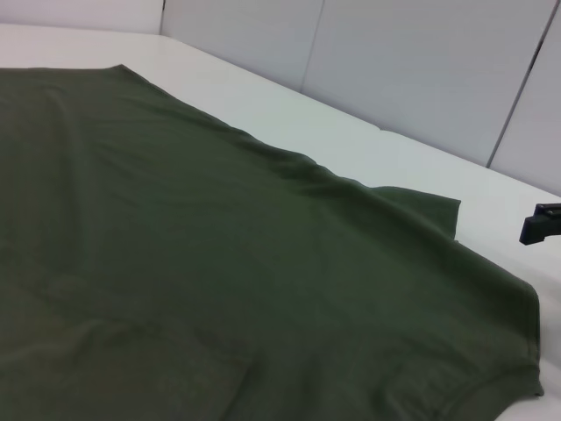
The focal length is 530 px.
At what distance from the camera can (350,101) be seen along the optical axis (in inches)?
37.14

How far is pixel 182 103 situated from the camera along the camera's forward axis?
2.437 ft

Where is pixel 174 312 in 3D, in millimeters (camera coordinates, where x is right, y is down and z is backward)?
(-61, 61, -331)

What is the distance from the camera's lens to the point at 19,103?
23.27 inches

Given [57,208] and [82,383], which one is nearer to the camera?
[82,383]

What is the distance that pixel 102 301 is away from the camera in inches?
12.75

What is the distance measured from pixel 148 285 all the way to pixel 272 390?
0.368ft

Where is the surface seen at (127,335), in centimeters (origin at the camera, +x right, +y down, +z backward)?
(-8.3, 6.9, -30.3)

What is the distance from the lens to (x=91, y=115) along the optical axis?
61.2 cm

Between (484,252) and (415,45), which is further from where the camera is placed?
(415,45)

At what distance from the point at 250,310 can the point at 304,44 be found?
0.725 m

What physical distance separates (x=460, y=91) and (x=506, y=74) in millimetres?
68

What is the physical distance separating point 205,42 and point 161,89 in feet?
1.197

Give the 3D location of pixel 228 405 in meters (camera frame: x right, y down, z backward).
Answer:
(-0.023, 0.098, -0.274)

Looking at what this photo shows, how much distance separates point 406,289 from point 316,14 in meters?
0.662

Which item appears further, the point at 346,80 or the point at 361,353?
the point at 346,80

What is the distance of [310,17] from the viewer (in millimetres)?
950

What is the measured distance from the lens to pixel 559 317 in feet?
1.468

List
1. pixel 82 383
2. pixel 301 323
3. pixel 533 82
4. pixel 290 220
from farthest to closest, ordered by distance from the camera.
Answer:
pixel 533 82
pixel 290 220
pixel 301 323
pixel 82 383

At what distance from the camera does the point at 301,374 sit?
1.003ft

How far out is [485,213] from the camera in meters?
0.638

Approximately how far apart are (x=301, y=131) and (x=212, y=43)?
421 mm

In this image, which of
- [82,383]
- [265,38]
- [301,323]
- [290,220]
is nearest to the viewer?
[82,383]
